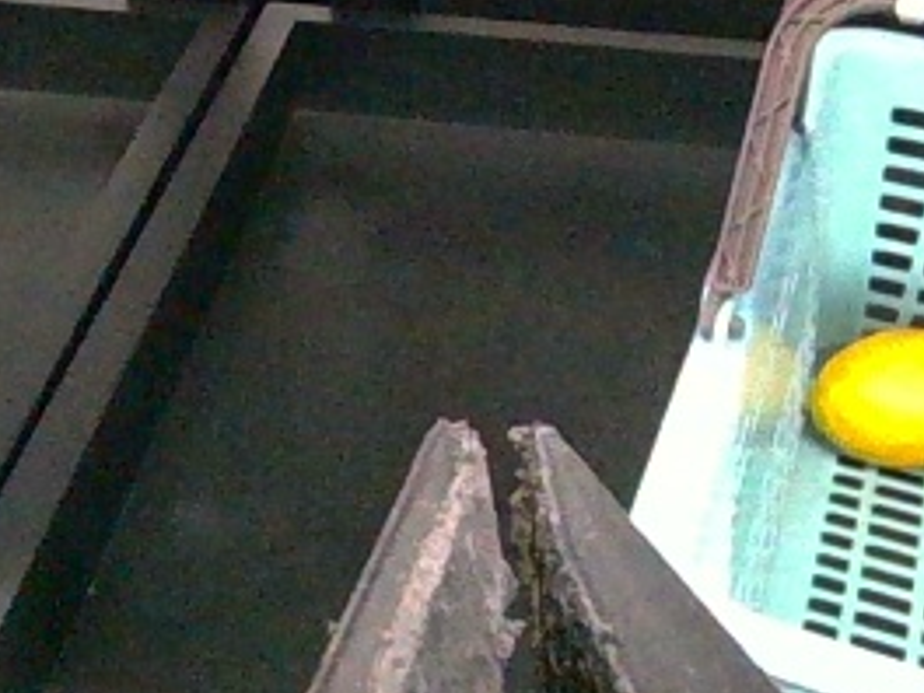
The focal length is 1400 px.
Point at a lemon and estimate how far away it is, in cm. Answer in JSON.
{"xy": [908, 397], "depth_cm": 64.2}
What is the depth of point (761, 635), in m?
0.352
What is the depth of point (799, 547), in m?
0.624
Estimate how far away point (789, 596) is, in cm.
59.9
